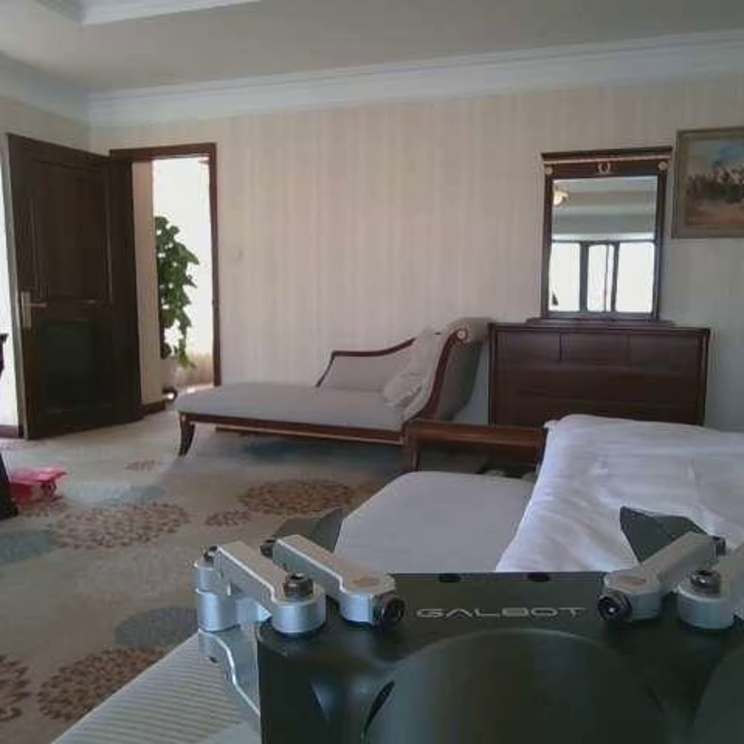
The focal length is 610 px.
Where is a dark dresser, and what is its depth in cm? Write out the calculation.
Pixel: (620, 371)
Opposite edges: (490, 373), (706, 373)
Size in the image = 706 - 490 = 216 px
True size ≈ 113.0 cm
Distance = focal length * true size / size in the image = 610 * 113.0 / 216 = 319.1 cm
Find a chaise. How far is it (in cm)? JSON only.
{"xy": [369, 394], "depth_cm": 380.5}
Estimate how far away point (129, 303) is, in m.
4.668
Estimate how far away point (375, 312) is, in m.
4.114
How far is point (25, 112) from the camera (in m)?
4.092
